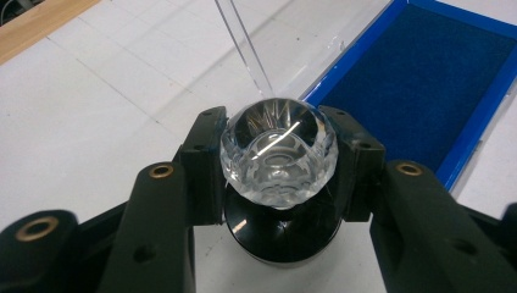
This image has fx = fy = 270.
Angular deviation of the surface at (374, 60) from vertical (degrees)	87
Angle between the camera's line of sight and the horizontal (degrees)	61
